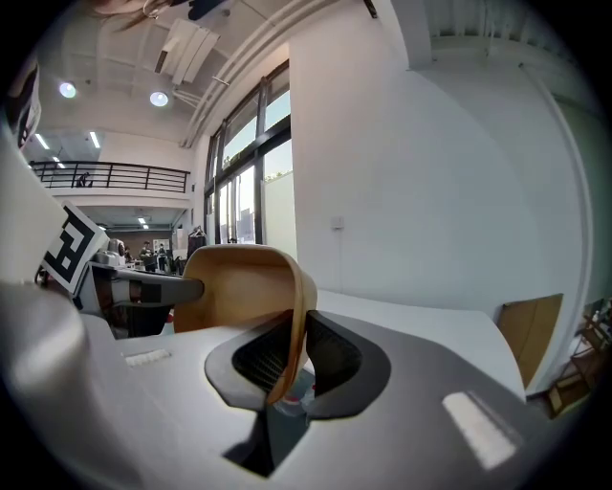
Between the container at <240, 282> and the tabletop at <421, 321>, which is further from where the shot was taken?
the tabletop
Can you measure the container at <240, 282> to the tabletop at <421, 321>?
75.0 centimetres
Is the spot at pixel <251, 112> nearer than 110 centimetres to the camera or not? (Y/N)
N
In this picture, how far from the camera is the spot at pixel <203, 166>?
331.3 centimetres
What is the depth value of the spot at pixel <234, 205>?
241.9 centimetres
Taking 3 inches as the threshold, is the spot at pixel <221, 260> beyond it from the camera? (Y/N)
Y
